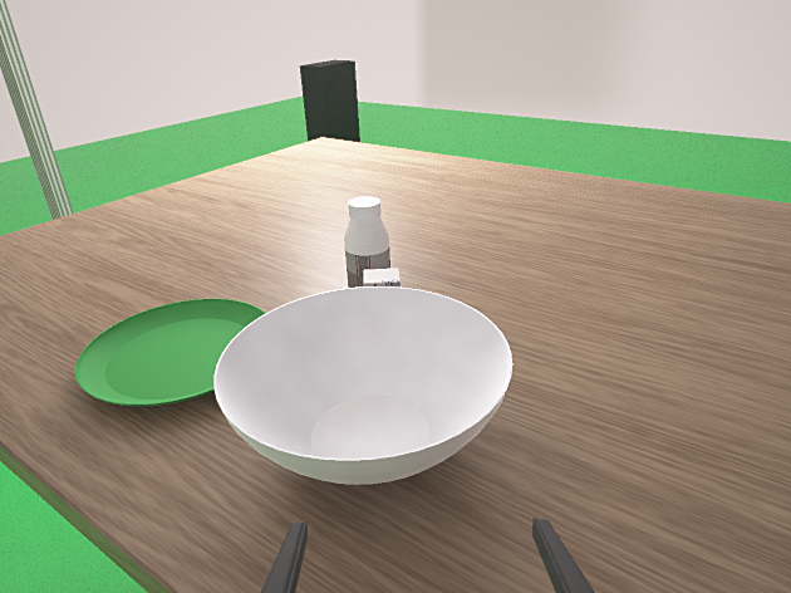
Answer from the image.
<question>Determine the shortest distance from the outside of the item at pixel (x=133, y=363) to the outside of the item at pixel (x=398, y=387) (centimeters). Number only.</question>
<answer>5</answer>
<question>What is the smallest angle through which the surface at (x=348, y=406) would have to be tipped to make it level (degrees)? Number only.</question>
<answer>1</answer>
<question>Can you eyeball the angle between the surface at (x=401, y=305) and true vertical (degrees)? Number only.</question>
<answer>24</answer>
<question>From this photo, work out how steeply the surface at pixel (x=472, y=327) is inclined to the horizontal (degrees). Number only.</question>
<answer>68</answer>
